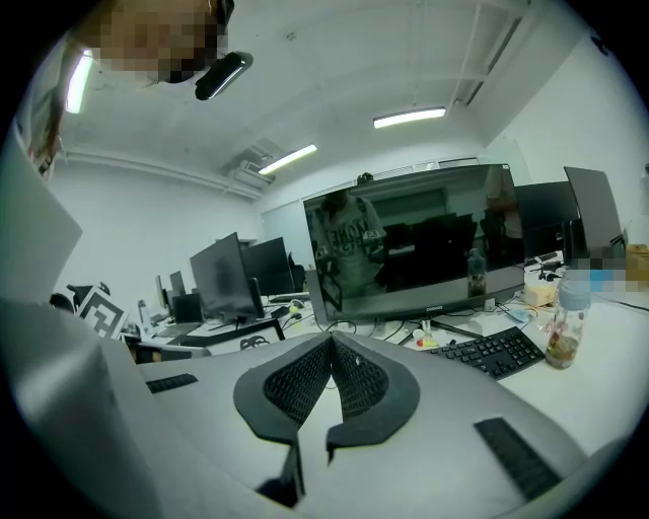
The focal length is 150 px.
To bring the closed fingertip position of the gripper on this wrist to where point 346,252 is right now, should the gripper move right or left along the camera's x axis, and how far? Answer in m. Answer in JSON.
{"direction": "right", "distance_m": 0.049}

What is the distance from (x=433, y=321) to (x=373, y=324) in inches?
8.16

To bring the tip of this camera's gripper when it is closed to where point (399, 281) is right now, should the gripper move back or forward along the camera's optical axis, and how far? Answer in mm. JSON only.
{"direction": "forward", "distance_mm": 267}

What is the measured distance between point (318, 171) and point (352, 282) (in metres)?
3.350

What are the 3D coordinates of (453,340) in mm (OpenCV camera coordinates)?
(312, 208, 297)

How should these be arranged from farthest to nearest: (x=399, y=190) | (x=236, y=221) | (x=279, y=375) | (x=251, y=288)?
(x=236, y=221) → (x=251, y=288) → (x=399, y=190) → (x=279, y=375)

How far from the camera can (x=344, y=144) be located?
2.812 metres

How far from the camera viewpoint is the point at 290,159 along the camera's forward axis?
2.420 m

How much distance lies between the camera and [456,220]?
1.015ft

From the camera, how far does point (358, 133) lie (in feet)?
8.742

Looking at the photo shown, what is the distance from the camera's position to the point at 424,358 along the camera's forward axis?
63 millimetres

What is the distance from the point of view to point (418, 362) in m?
0.061

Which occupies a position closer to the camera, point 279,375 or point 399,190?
point 279,375

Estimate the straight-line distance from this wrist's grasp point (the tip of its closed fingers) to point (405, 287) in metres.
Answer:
0.332

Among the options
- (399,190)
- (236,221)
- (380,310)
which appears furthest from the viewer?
(236,221)

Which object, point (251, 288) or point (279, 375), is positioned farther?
point (251, 288)

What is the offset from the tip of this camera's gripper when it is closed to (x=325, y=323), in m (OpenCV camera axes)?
(-0.015, 0.221, 0.501)

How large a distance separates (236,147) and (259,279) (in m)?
3.066

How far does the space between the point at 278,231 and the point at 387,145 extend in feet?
10.185

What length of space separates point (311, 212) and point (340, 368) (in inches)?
15.31

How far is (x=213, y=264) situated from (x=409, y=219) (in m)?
0.842

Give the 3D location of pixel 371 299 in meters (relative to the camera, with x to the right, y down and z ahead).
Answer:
(0.112, 0.113, 0.401)

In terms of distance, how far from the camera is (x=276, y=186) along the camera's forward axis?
347.9 centimetres

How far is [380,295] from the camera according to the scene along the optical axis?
1.286ft

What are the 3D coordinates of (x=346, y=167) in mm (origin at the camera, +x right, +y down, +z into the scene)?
(332, -1884, 2905)

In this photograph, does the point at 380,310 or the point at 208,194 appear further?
the point at 208,194

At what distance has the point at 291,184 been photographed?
11.018ft
